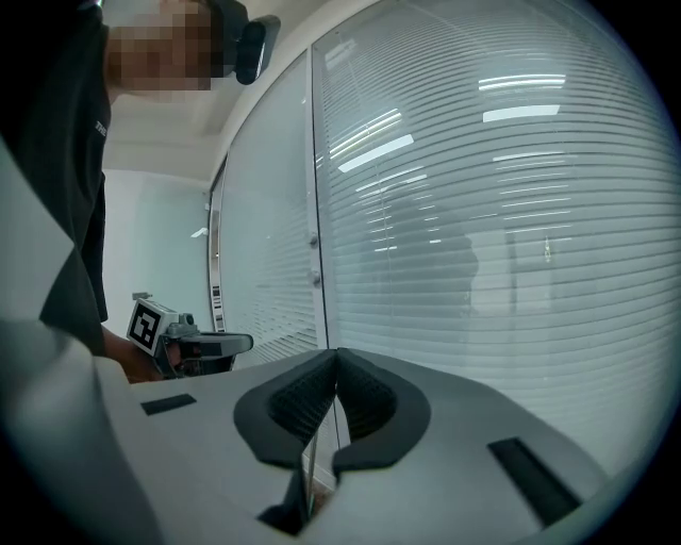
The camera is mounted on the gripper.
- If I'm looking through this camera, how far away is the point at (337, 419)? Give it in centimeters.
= 38.1
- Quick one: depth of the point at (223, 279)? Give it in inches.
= 40.3
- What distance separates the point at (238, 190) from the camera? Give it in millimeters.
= 807
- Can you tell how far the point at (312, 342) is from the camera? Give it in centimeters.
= 43.7
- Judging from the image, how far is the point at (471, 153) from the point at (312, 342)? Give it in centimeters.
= 56.3
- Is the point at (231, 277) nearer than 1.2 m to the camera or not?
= Yep
